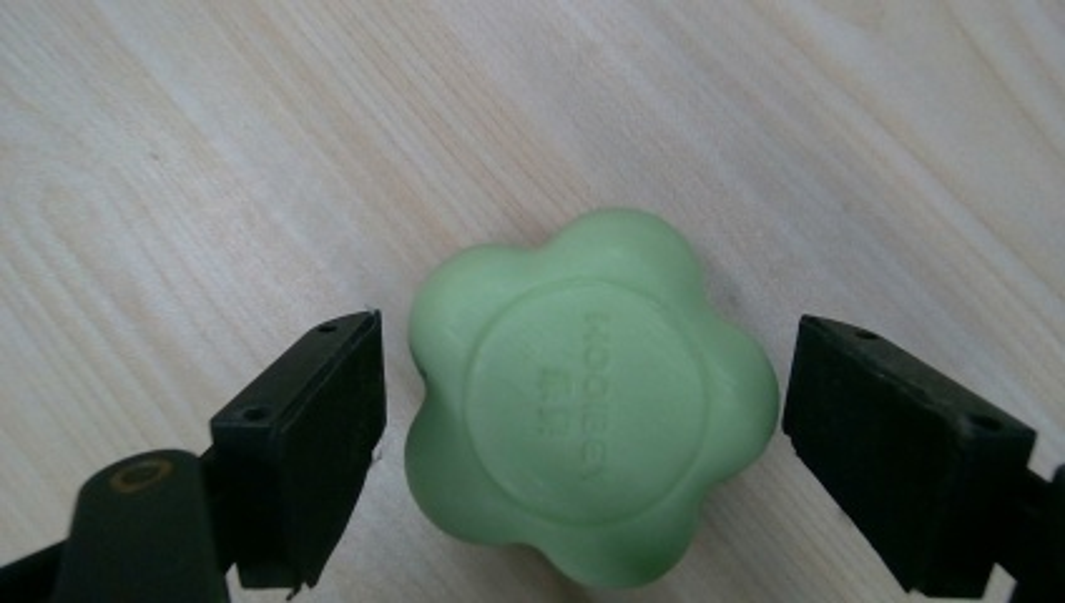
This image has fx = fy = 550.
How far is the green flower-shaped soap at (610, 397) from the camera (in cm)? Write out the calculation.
Real size ≈ 5.9 cm
Edge pixels: (425, 391), (776, 404)
Size in the image = √((776 − 425)² + (404 − 391)²) = 351 px
Depth = focal length × real size / size in the image = 550 × 5.9 / 351 = 9.2 cm
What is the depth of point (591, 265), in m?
0.090
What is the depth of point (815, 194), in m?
0.123
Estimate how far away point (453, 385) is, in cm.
8.9
